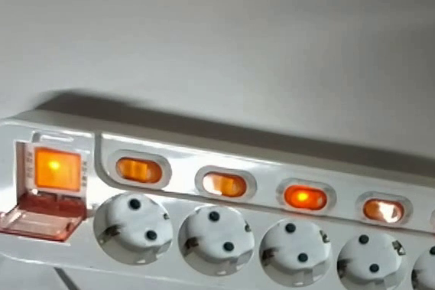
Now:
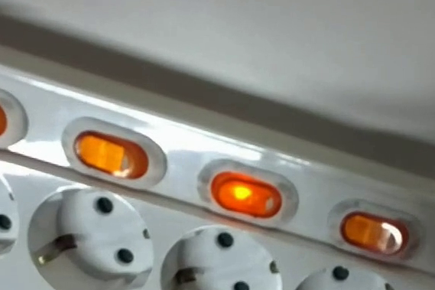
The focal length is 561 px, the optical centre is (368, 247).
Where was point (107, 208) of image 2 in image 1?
[215, 218]
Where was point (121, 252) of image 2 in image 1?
[225, 245]
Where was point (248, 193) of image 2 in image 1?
[306, 196]
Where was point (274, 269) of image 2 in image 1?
[325, 240]
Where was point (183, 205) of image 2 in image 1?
[268, 208]
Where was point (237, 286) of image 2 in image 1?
[300, 256]
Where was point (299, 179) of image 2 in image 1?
[335, 184]
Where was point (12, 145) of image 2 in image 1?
[165, 187]
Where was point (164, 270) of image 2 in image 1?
[260, 249]
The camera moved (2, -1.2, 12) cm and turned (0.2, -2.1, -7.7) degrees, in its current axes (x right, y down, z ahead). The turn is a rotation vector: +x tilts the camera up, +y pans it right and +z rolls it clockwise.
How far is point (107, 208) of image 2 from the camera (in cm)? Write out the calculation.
Match in image 1: (215, 218)
Lens distortion: small
Corrected for the turn = (215, 218) rotated by (-0.2, 2.1, 7.7) degrees = (242, 202)
Disparity in x = 242 - 107 = 135 px
Pixels from centre = 242 - 368 = -126 px
Depth = (focal length × move right - pixels from centre × move ahead) / disparity = (561 × 2 - (-126) × 12) / 135 = (1122 - (-1512)) / 135 = 2634 / 135 = 19.5 cm
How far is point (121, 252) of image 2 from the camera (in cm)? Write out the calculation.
Match in image 1: (225, 245)
Lens distortion: small
Corrected for the turn = (225, 245) rotated by (-0.2, 2.1, 7.7) degrees = (248, 229)
Disparity in x = 248 - 121 = 127 px
Pixels from centre = 248 - 368 = -120 px
Depth = (focal length × move right - pixels from centre × move ahead) / disparity = (561 × 2 - (-120) × 12) / 127 = (1122 - (-1440)) / 127 = 2562 / 127 = 20.2 cm
